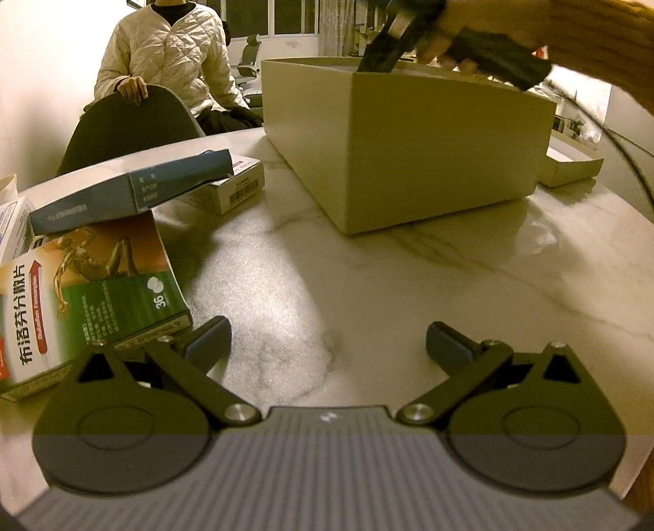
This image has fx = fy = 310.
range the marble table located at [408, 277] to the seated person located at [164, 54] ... 104 centimetres.
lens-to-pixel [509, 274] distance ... 19 centimetres.
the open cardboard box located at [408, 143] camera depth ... 18 centimetres.
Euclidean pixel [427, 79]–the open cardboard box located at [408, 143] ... 5 centimetres.
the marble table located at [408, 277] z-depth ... 19 centimetres.
